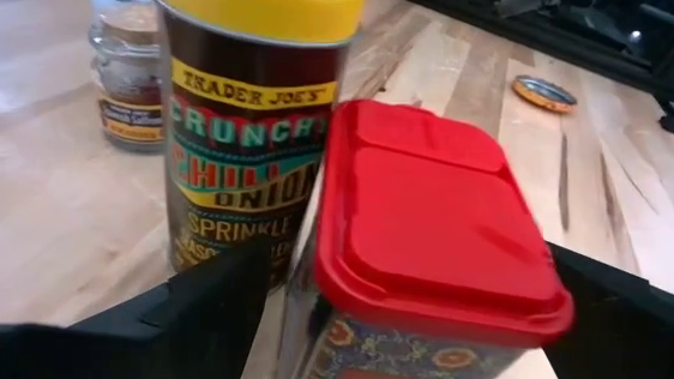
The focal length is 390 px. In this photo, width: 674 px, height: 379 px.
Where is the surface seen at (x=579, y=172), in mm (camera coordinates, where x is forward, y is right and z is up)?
(294, 188, 13)

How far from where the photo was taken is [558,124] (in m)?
0.351

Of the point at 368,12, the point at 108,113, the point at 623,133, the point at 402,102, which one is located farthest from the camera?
the point at 368,12

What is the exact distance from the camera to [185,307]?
0.206ft

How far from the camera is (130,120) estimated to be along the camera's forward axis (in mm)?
184

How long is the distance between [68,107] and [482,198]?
22.9cm

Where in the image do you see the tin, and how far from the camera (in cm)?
(431,226), 7.0 cm

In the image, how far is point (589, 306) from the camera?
0.071 m

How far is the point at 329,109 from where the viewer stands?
0.340 ft

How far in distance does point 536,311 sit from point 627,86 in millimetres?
583

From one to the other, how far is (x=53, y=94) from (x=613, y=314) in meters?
0.270

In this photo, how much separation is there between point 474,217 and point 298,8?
0.180 feet

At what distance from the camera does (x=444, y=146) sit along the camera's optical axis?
0.302 feet

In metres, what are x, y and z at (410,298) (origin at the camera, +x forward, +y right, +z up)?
(0.061, 0.012, -0.017)

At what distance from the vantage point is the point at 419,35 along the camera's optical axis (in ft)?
1.437

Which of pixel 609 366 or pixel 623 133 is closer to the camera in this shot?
pixel 609 366

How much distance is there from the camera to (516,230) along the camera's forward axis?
7.4 cm

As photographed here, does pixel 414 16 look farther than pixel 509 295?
Yes
